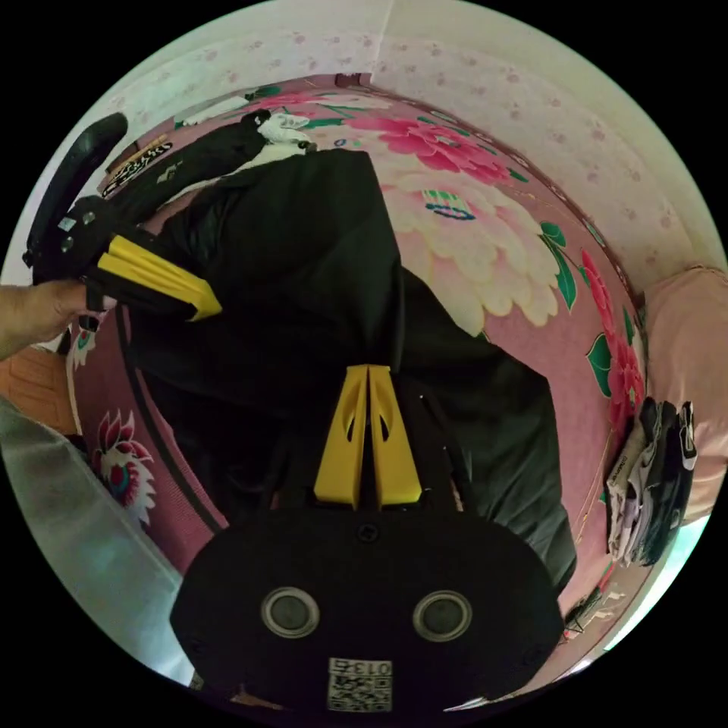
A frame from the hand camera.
Operator: Let me know the depth of pixel (434, 240). In m, please. Format: JSON
Robot: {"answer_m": 0.326}
Operator: Can you tell how far pixel (538, 287) is from the camera? In m, please. Format: JSON
Robot: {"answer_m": 0.352}
Operator: Work out how far pixel (396, 199) is from the camera's viewpoint. In m, please. Format: JSON
Robot: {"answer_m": 0.343}
Operator: What is the Euclidean distance between pixel (538, 287) and pixel (396, 199)? In m, please. Format: JSON
Robot: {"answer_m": 0.356}
Operator: From this vantage point, how far off is pixel (446, 230)? In m, please. Format: JSON
Robot: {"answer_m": 0.340}
Operator: Where along the depth axis is pixel (503, 325), counting from the camera? In m, please. Format: JSON
Robot: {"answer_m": 0.305}
